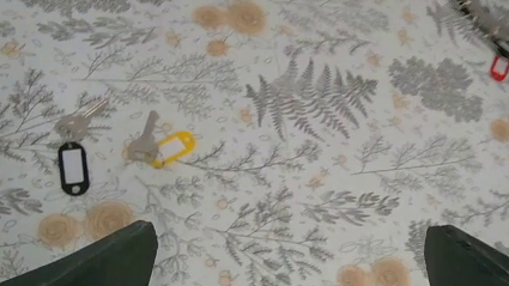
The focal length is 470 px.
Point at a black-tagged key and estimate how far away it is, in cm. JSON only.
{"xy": [72, 166], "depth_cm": 39.1}
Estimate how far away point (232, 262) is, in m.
0.408
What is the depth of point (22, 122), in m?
0.392
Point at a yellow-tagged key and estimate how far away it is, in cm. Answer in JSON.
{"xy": [165, 147], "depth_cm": 42.5}
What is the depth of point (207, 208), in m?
0.418
